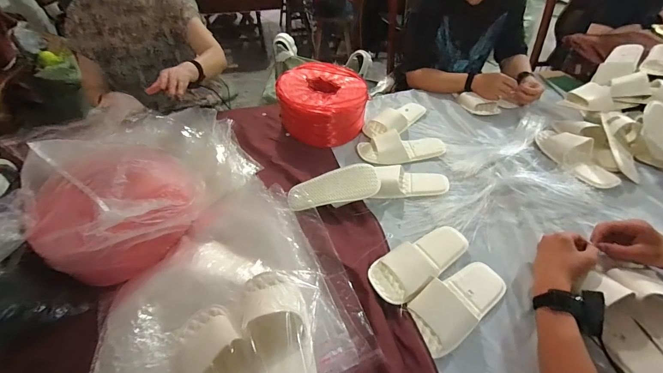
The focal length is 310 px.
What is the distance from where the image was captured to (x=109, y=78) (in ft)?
3.51

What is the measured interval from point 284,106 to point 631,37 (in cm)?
121.5

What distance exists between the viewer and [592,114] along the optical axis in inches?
35.97

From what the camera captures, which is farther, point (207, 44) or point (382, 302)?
point (207, 44)

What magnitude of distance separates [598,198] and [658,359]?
0.34 metres

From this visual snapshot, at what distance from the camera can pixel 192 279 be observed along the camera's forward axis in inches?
22.01

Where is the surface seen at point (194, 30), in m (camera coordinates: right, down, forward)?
(-0.459, -0.525, 1.050)

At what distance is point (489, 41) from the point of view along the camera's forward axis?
1149 millimetres

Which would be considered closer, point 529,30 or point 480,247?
point 480,247

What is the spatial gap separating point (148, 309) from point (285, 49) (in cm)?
119.5

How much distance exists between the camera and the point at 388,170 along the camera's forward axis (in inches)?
30.12

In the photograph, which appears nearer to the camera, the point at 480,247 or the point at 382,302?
the point at 382,302

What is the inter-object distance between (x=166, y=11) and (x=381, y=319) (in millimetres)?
1103

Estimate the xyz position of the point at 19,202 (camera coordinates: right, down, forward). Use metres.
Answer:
(-0.562, 0.028, 0.564)

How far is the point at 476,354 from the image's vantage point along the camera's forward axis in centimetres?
51.6

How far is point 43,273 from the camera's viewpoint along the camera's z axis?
0.54m

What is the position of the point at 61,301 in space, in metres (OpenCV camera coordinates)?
(-0.478, 0.204, 0.554)

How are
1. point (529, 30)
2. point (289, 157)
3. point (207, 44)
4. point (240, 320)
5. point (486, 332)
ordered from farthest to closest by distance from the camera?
point (529, 30) > point (207, 44) > point (289, 157) > point (486, 332) > point (240, 320)

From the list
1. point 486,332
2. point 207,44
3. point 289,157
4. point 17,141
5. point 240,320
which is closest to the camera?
point 240,320

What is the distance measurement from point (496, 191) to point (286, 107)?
23.06 inches

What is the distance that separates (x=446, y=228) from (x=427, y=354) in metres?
0.27

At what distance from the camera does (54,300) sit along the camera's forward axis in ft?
1.79

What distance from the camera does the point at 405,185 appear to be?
0.77 m
